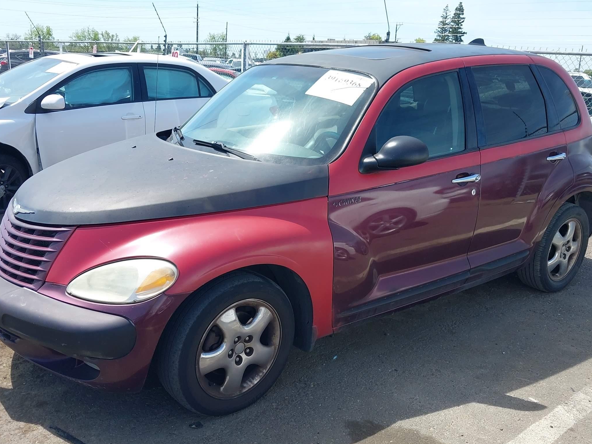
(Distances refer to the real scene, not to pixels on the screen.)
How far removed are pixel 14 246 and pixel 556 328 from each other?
370 centimetres

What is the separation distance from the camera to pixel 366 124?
3.40m

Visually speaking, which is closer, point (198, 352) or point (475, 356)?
point (198, 352)

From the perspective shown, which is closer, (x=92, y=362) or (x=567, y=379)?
(x=92, y=362)

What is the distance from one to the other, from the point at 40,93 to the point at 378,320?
4.56 metres

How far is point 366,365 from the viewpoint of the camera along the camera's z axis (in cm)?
368

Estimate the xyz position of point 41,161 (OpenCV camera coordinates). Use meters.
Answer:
(-2.81, -0.66, 6.42)

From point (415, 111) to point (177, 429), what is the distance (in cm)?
232

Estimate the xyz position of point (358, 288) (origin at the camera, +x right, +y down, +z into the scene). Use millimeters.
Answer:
(359, 387, 3380)

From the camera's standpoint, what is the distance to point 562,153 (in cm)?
450

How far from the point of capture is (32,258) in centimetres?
286

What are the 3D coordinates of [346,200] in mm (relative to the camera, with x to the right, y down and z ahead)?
(283, -120, 3276)

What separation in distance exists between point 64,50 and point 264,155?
17174mm

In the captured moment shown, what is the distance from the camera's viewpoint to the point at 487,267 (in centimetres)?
414

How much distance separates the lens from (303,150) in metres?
3.38

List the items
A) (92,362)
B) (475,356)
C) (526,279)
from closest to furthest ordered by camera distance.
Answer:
(92,362) → (475,356) → (526,279)

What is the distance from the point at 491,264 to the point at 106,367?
2741mm

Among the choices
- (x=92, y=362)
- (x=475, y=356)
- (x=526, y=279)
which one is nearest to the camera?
(x=92, y=362)

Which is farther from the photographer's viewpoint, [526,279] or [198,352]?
[526,279]

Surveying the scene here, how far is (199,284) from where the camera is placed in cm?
271

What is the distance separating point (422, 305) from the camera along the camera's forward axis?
4440 mm

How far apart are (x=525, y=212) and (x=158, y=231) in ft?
9.08

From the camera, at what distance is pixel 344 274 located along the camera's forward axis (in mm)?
3283
